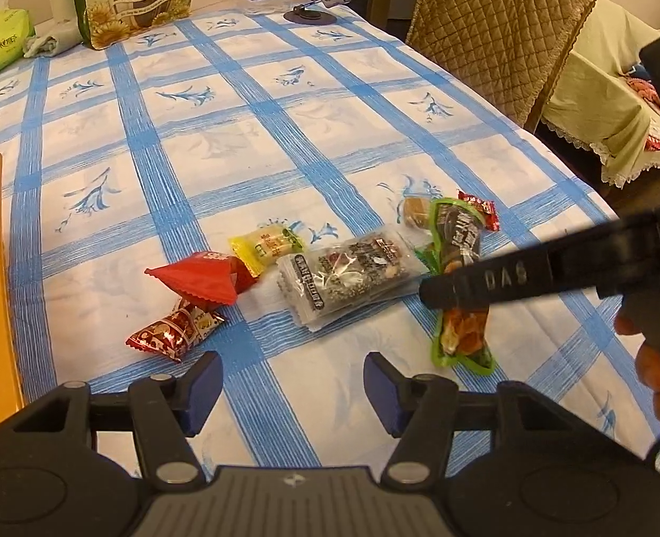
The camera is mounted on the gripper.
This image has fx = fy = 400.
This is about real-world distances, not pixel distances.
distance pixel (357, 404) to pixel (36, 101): 478 mm
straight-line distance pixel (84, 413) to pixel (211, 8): 699 mm
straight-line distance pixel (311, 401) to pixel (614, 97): 1877 mm
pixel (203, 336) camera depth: 205 mm
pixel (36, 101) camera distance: 346 mm
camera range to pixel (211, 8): 556 mm
